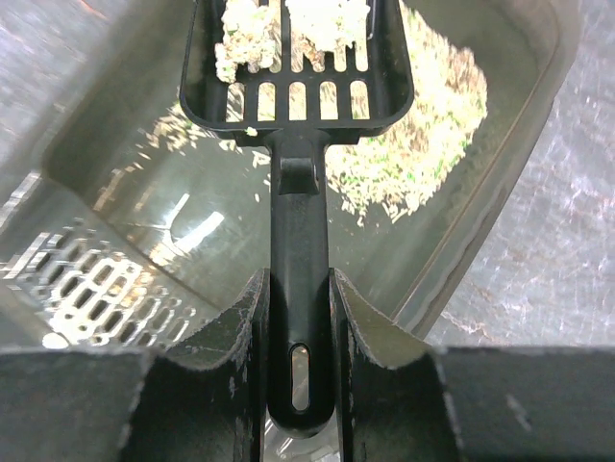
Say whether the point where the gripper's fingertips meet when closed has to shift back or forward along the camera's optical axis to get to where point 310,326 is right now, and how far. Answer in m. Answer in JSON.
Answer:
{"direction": "back", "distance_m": 0.023}

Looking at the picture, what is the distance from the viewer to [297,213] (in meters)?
0.141

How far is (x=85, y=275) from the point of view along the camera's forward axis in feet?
0.682

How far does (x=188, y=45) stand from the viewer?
0.171 meters

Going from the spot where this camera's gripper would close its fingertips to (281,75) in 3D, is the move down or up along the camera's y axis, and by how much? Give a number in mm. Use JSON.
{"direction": "up", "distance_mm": 98}

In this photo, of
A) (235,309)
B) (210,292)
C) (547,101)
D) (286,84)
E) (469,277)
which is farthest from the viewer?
(469,277)

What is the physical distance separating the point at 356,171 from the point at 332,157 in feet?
0.074

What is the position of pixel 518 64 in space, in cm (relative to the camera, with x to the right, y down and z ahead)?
(14.8, -11.6, 25.9)

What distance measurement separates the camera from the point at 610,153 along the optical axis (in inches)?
12.82

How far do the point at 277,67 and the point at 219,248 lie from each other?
141 mm

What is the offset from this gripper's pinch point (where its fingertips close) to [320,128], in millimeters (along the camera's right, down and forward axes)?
(8, -61, 5)

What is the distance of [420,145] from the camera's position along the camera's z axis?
0.987ft

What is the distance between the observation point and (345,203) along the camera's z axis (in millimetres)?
295

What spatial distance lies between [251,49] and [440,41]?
0.193 meters

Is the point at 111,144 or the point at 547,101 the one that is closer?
the point at 547,101

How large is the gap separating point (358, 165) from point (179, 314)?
0.173 metres

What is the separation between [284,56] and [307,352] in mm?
149

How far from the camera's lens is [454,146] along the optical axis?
12.00 inches

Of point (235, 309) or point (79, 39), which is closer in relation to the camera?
point (235, 309)

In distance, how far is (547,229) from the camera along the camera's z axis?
1.022ft

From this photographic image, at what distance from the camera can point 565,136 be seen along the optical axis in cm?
32.4

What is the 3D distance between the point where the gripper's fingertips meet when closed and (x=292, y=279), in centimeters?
1.7

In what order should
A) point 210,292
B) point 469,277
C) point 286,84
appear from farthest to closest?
1. point 469,277
2. point 210,292
3. point 286,84

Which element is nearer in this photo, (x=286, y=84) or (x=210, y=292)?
(x=286, y=84)

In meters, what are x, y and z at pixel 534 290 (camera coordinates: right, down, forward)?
(0.187, 0.048, 0.304)

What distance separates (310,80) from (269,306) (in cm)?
12.2

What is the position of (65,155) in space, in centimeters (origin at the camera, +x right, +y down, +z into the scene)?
(-15.2, -4.8, 23.6)
